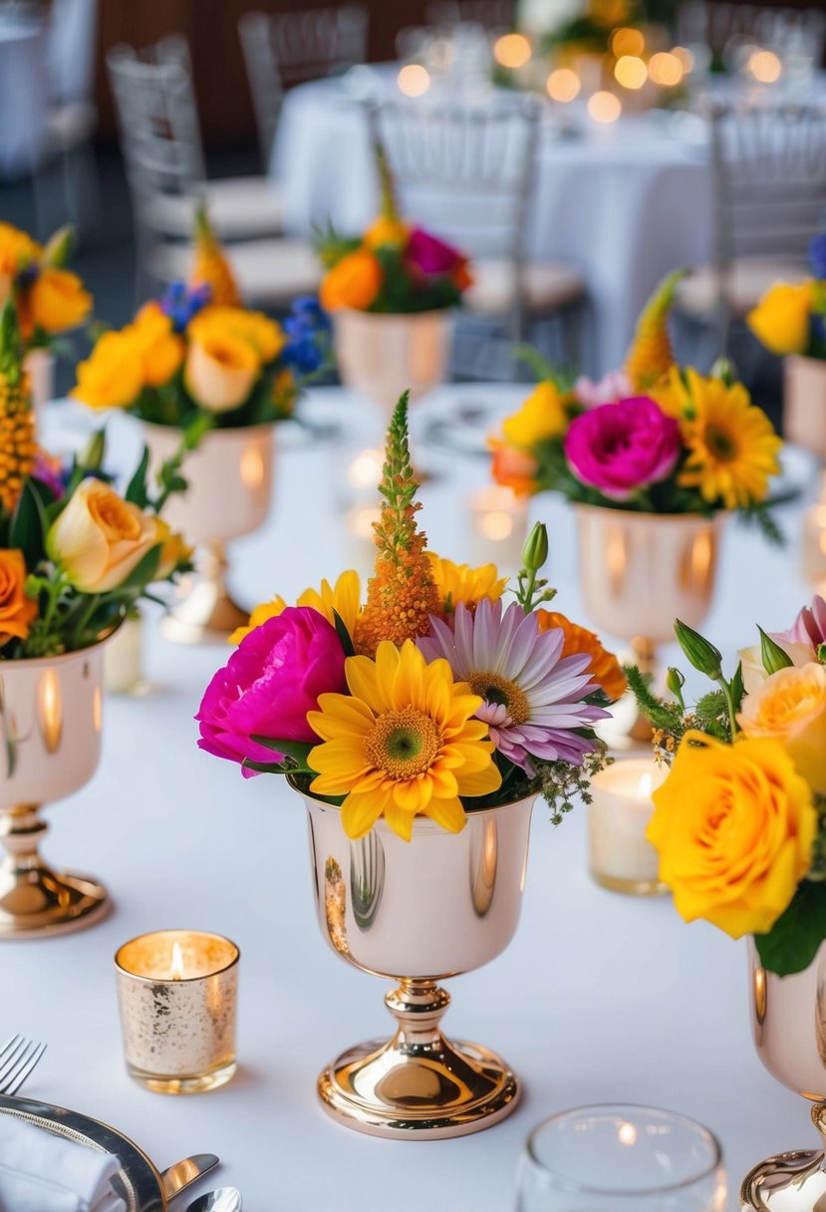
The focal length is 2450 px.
The glass votive cup at (178, 1010) is roughly 0.051 metres across.
The maximum extent of the glass votive cup at (178, 1010) is roughly 0.073 metres.
Measured along its longest side, the rose gold footed vase at (417, 952) is about 0.137 metres.
The real width of the floral centerpiece at (415, 754) is roughly 0.165 metres.
The longest measurement of the floral centerpiece at (415, 754) is around 0.302 metres.
